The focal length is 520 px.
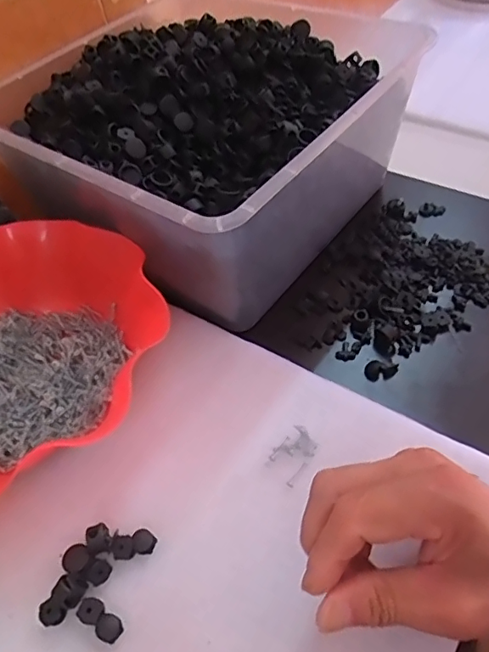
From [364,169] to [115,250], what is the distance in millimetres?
237

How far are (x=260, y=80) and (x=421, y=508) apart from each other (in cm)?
36.7

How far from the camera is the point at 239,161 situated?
0.381m

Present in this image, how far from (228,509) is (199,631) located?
2.61 inches

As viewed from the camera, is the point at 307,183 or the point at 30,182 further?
the point at 30,182

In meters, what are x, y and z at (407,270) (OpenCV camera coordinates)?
(0.140, -0.048, 0.446)

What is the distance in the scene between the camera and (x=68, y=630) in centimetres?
30.0

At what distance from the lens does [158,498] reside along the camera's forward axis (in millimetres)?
337

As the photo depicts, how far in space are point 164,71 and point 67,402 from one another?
0.876ft

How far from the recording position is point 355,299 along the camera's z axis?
1.437 feet

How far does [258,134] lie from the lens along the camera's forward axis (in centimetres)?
37.4

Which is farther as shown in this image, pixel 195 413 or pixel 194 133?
pixel 194 133

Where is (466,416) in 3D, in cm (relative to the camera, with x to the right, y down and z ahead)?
(15.2, 6.2, 35.6)

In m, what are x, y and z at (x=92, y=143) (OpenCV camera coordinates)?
(-0.120, -0.144, 0.412)

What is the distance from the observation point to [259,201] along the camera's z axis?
1.031 feet

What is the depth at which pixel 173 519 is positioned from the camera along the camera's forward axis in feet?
1.083

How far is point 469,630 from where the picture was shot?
0.727 feet

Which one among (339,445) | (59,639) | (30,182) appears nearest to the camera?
(59,639)

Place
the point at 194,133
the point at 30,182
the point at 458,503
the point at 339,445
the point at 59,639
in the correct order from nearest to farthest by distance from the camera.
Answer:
the point at 458,503 → the point at 59,639 → the point at 339,445 → the point at 194,133 → the point at 30,182

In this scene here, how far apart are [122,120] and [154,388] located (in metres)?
0.209

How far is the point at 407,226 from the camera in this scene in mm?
487

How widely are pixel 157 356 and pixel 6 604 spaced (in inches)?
7.00

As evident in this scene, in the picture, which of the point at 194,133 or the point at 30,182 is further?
the point at 30,182
